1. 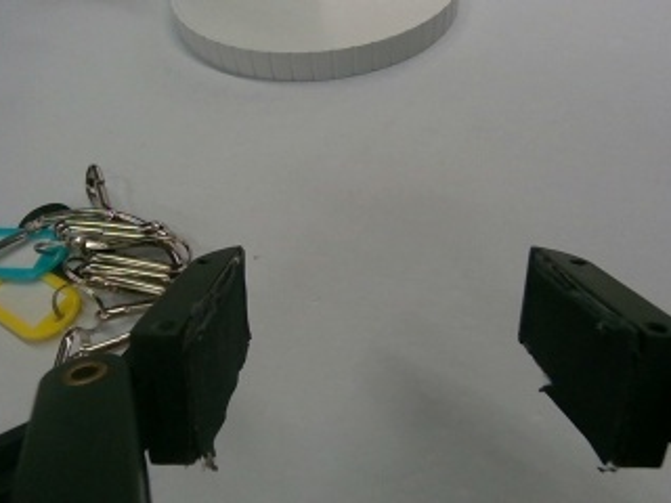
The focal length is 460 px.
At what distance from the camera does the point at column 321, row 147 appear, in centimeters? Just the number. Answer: 19.9
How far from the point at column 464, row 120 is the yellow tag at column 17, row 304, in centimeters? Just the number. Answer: 19.0
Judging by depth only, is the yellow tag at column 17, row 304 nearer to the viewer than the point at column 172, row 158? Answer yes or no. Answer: yes
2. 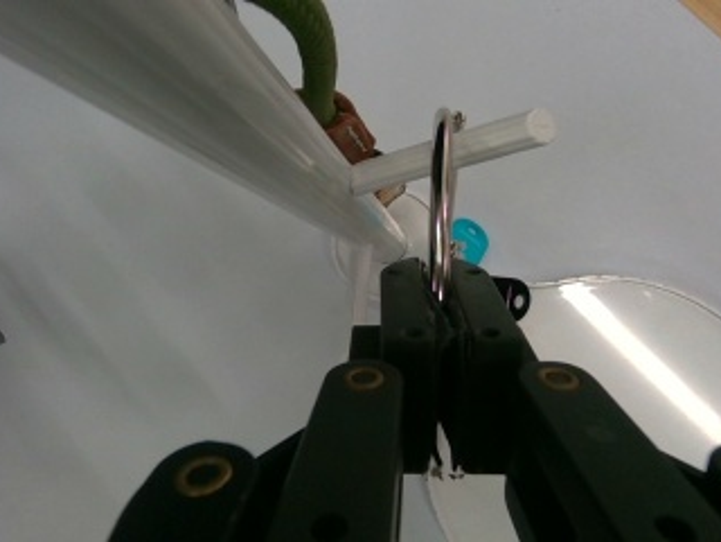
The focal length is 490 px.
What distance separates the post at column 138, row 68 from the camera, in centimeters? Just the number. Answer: 5.3
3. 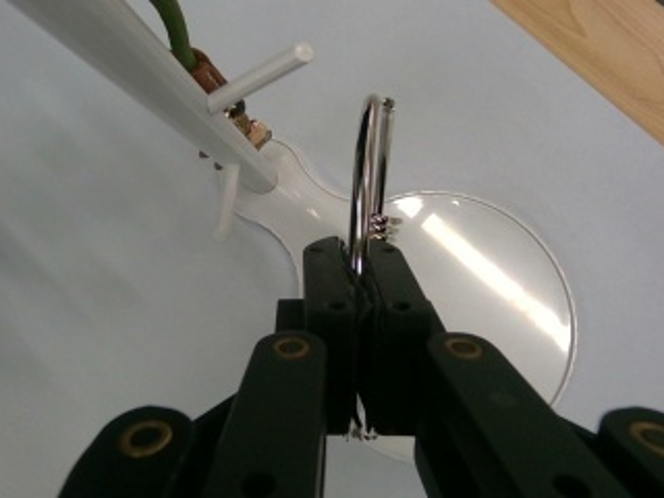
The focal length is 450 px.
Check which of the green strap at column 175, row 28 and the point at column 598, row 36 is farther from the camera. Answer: point at column 598, row 36
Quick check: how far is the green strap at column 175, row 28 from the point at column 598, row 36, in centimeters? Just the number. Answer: 30.1
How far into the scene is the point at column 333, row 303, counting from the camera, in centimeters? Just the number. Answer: 8.4
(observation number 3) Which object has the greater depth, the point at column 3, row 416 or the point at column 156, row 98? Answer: point at column 3, row 416
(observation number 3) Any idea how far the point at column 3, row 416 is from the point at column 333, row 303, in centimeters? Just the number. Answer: 36.2
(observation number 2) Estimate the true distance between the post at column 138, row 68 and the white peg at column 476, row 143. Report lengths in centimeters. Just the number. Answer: 4.9
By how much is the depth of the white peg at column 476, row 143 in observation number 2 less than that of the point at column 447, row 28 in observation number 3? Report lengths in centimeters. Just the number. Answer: 22.9
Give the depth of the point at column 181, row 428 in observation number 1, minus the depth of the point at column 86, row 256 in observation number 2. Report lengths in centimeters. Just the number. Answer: -23.1
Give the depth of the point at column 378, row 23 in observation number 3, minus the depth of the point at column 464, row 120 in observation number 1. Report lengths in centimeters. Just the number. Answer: 10.8
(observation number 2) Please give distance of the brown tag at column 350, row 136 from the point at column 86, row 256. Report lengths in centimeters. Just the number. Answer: 23.3
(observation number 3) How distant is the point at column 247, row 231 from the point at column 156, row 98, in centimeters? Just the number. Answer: 16.8
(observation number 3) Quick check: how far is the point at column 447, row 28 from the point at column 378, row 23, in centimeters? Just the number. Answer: 4.6
